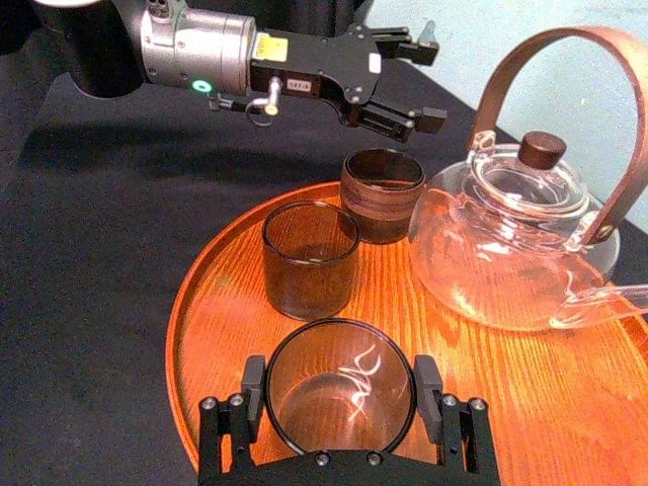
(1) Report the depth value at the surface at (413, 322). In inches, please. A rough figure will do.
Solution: Depth: 11 in.
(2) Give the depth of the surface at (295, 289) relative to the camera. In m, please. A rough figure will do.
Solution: It's roughly 0.27 m from the lens.
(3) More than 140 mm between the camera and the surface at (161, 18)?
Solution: yes
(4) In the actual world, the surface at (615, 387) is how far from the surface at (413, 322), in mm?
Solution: About 133 mm apart.
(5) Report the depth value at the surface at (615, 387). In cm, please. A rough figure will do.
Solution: Looks like 26 cm.
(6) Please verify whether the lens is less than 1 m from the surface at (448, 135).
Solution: yes
